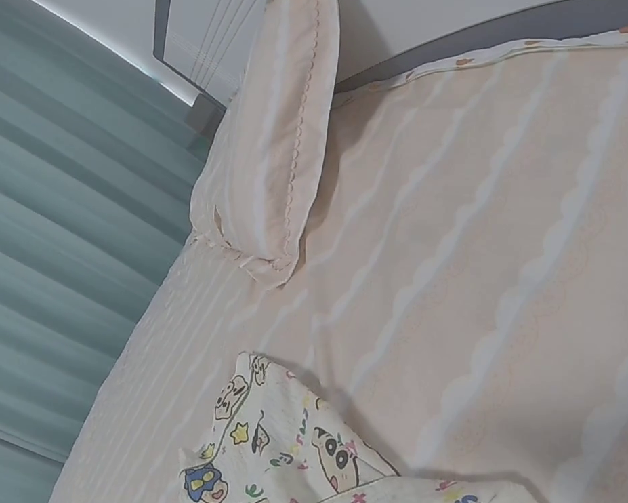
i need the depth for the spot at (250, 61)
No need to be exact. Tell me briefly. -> That's 51 cm.
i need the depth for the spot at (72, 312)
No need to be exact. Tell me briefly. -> That's 132 cm.
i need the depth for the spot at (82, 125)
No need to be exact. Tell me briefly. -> That's 129 cm.
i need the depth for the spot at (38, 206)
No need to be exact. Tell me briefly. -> That's 123 cm.
